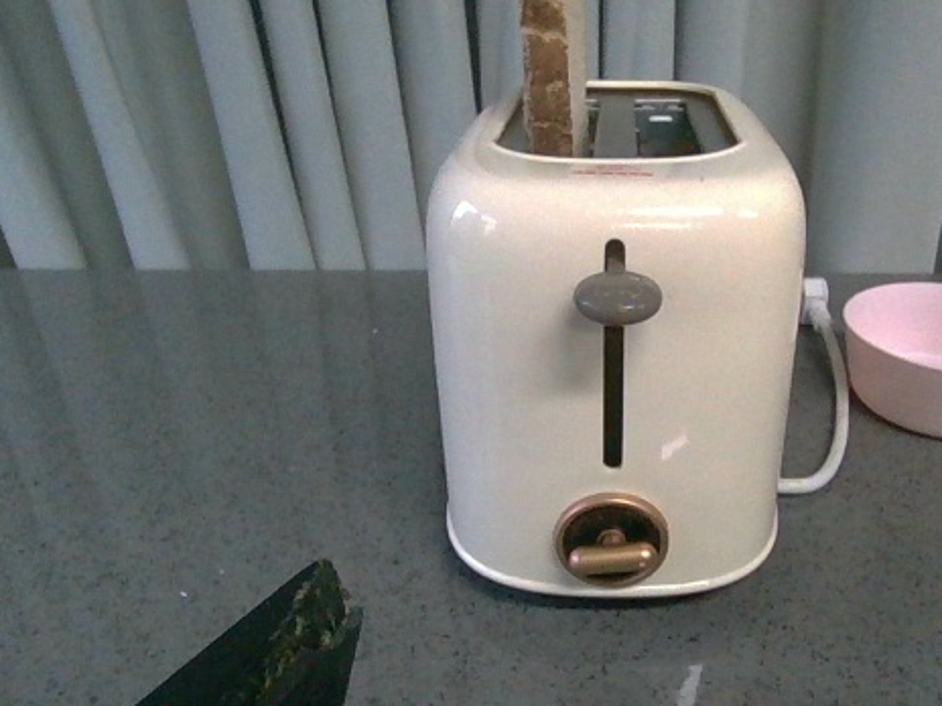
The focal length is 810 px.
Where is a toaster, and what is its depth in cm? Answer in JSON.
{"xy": [616, 289], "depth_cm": 21.8}
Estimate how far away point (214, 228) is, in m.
0.636
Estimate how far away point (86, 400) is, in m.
0.454
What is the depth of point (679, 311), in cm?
24.5
